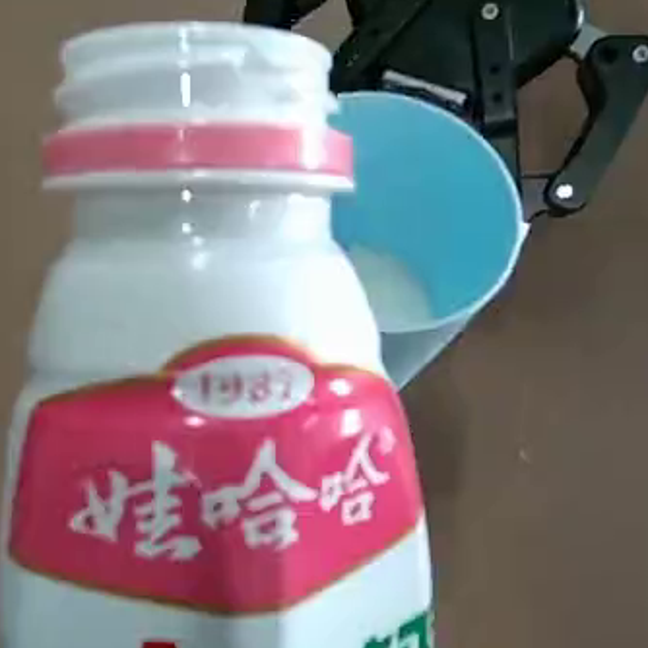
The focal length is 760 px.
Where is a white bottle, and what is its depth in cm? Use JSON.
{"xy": [216, 615], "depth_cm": 7.5}
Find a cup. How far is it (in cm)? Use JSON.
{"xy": [431, 227], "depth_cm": 24.5}
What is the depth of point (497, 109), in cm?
22.7
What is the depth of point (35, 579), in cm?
7.9
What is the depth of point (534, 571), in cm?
24.9
